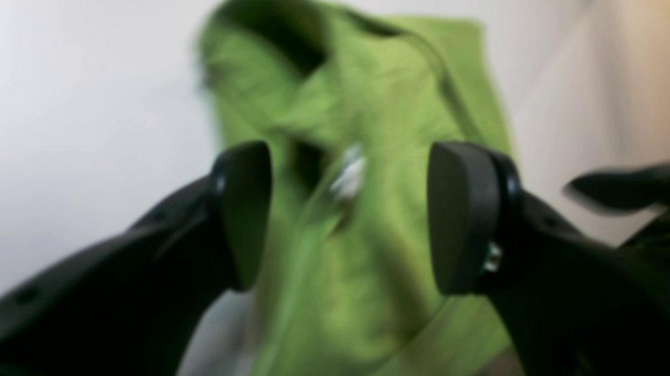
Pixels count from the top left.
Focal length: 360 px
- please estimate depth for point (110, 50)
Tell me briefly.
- The estimated depth of point (110, 50) from the camera is 0.155 m.
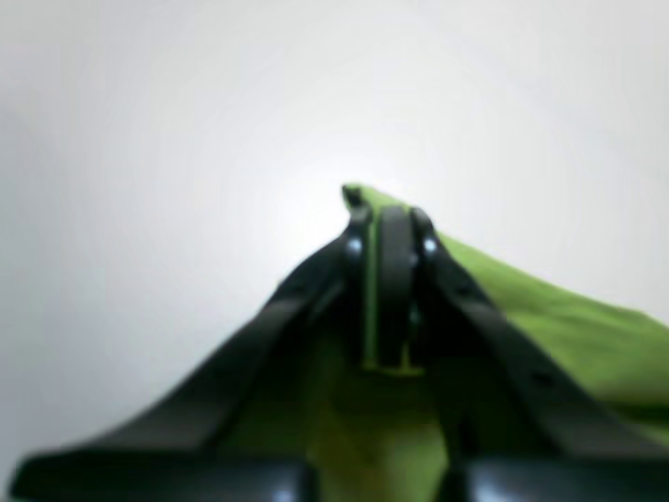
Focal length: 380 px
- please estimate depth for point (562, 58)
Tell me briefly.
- The estimated depth of point (562, 58) from the camera is 0.250 m.
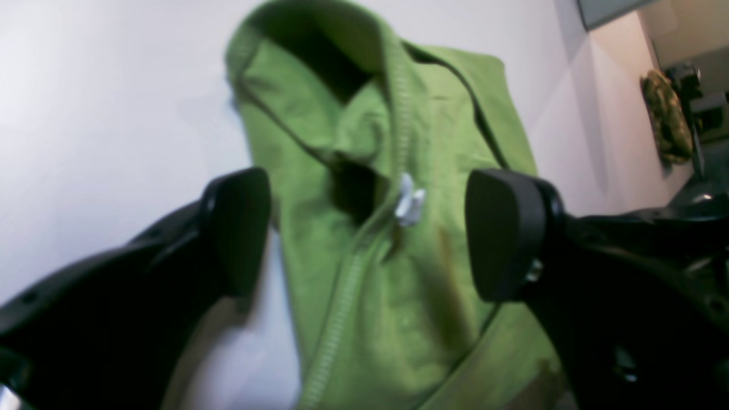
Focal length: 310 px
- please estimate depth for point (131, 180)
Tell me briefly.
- The estimated depth of point (131, 180) from the camera is 0.105 m.
